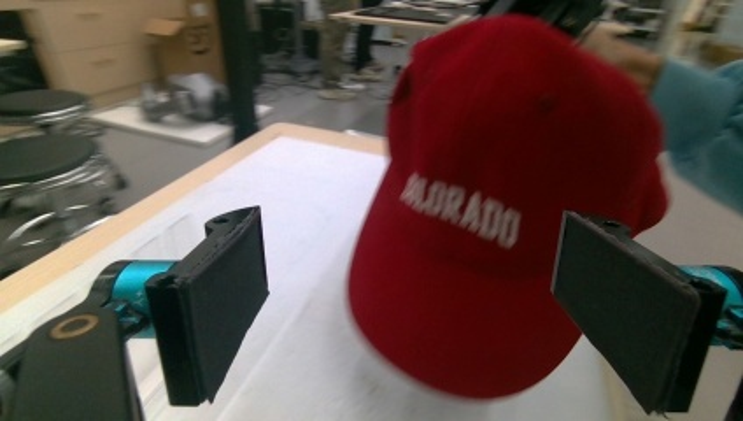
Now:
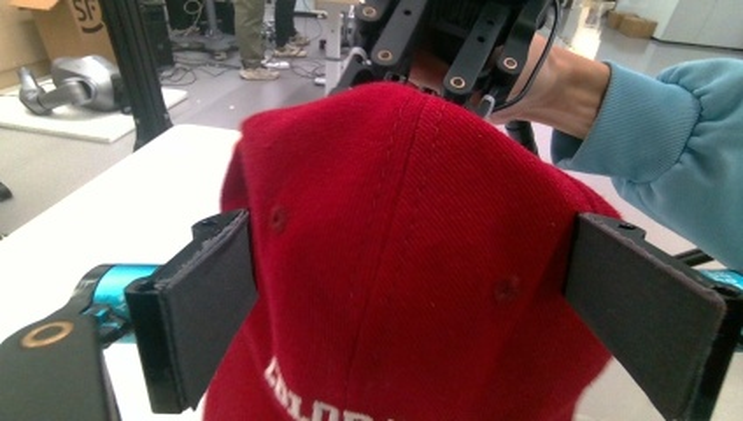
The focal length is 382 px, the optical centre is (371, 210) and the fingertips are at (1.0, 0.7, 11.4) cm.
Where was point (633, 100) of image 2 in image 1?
[680, 86]
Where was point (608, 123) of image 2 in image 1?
[658, 100]
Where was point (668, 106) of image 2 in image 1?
[709, 91]
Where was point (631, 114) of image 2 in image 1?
[678, 96]
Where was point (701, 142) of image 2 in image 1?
[739, 120]
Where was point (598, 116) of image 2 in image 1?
[649, 94]
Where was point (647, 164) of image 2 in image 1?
[693, 138]
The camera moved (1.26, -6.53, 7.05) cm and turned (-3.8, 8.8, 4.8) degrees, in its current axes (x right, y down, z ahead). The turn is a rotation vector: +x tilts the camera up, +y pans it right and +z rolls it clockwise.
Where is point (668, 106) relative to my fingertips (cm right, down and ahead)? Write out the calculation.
Match in image 1: (709, 91)
Lens distortion: small
Corrected for the turn = (709, 91) rotated by (3.8, -8.8, -4.8) degrees = (612, 54)
Disparity in x = 612 − 668 = -56 px
Pixels from centre = 612 − 371 = 241 px
Depth = (focal length × move right − pixels from centre × move ahead) ÷ disparity = (382 × 1.26 − 241 × 7.05) ÷ (-56) = (481.32 − 1699.05) ÷ (-56) = -1217.73 ÷ (-56) = 21.7 cm
Right of the camera ≈ 17.1 cm
Down from the camera ≈ -6.0 cm
Offset = (right, down, depth) − fingertips = (17.1, -6.0, 21.7) − (1.0, 0.7, 11.4) = (16.1, -6.7, 10.3) cm
Between the fingers? no
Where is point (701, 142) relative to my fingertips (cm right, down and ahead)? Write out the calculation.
Match in image 1: (739, 120)
Lens distortion: small
Corrected for the turn = (739, 120) rotated by (3.8, -8.8, -4.8) degrees = (637, 80)
Disparity in x = 637 − 701 = -64 px
Pixels from centre = 637 − 371 = 266 px
Depth = (focal length × move right − pixels from centre × move ahead) ÷ disparity = (382 × 1.26 − 266 × 7.05) ÷ (-64) = (481.32 − 1875.3) ÷ (-64) = -1393.98 ÷ (-64) = 21.8 cm
Right of the camera ≈ 19.1 cm
Down from the camera ≈ -3.9 cm
Offset = (right, down, depth) − fingertips = (19.1, -3.9, 21.8) − (1.0, 0.7, 11.4) = (18.1, -4.6, 10.4) cm
Between the fingers? no
